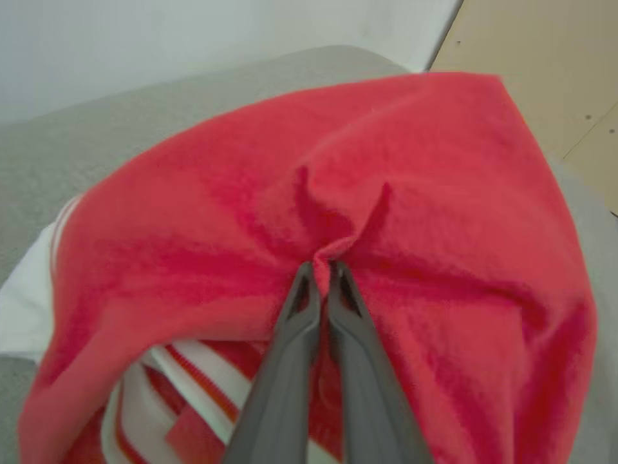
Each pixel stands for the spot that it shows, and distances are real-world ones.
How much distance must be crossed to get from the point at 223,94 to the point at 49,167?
6.47 inches

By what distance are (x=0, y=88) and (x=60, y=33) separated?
8.4 centimetres

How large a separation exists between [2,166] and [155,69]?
0.936 ft

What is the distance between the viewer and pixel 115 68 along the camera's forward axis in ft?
1.258

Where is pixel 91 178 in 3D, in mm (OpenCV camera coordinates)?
(-140, -34, 201)

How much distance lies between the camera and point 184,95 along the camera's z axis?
0.297 metres

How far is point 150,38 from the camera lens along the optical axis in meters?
0.389

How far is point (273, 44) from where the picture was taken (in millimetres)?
543

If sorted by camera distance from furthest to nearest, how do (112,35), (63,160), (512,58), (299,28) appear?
1. (512,58)
2. (299,28)
3. (112,35)
4. (63,160)

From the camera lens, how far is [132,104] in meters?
0.273

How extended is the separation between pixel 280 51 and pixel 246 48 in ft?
0.266

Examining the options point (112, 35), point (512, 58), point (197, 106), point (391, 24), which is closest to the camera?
point (197, 106)

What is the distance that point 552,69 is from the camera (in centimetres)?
101.2

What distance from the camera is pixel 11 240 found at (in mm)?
162

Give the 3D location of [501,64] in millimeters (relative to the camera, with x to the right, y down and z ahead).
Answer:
(696, -604, 1091)

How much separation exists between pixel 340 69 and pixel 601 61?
1016 millimetres

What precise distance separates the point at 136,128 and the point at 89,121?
0.125 feet

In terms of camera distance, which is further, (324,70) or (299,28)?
(299,28)

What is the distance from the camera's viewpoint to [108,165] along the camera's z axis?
0.695ft

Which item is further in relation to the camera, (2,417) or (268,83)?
(268,83)

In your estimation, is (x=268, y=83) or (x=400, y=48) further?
(x=400, y=48)

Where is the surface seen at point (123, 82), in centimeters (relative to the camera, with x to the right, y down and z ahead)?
(-24.1, -19.5, 40.2)

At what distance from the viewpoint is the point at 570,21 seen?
35.41 inches
